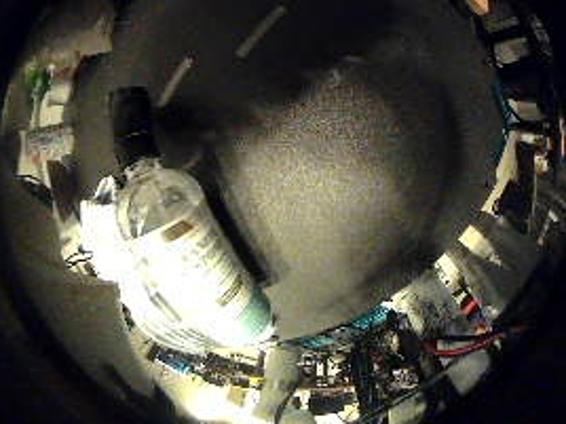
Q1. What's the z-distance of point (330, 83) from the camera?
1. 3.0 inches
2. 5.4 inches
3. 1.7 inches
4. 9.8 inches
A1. 1

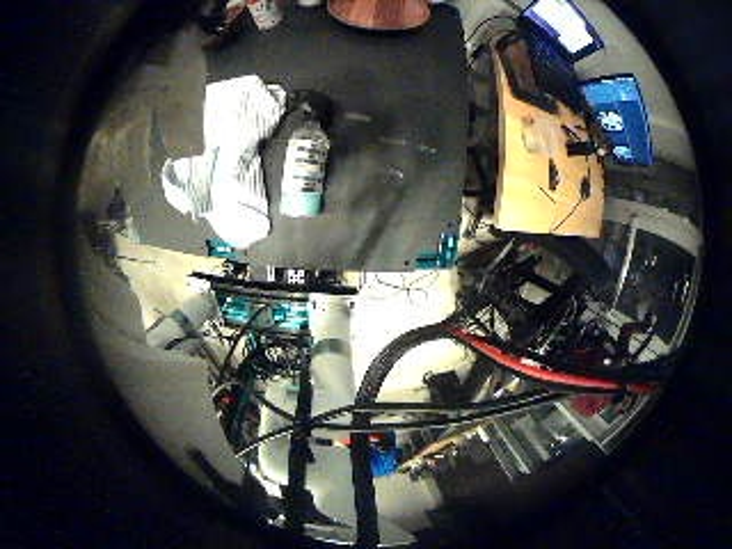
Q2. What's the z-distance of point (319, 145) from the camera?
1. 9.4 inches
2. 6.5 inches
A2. 1

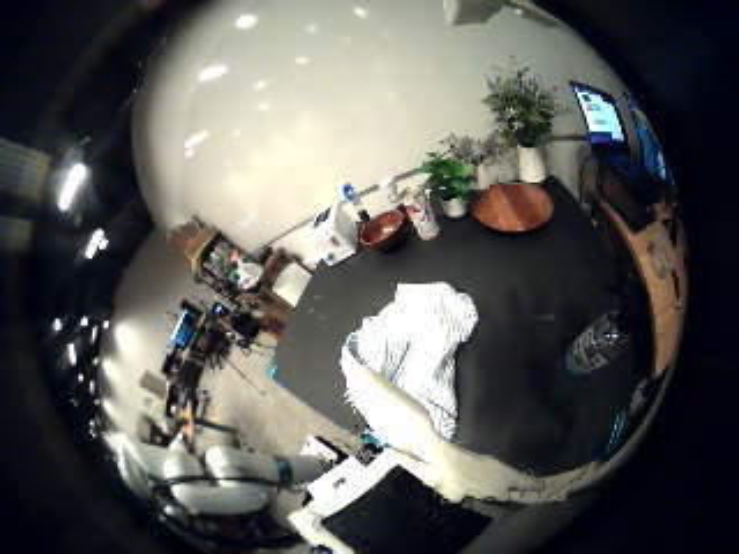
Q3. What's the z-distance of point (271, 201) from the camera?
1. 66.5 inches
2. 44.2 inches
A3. 2

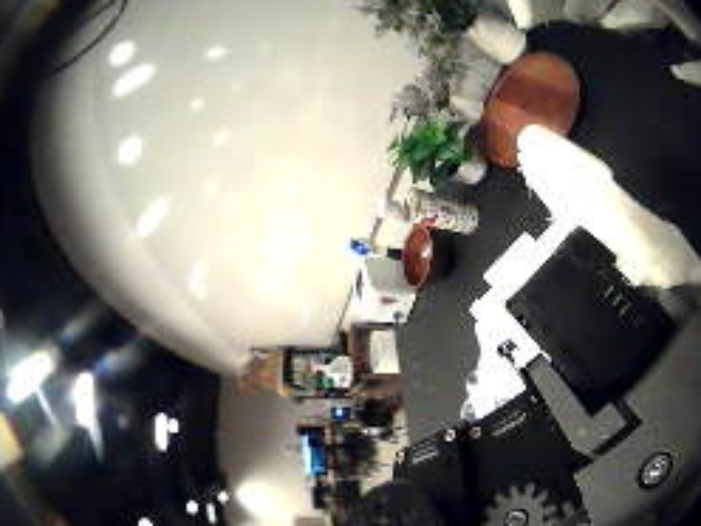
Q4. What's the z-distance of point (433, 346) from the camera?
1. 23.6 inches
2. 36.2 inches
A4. 1

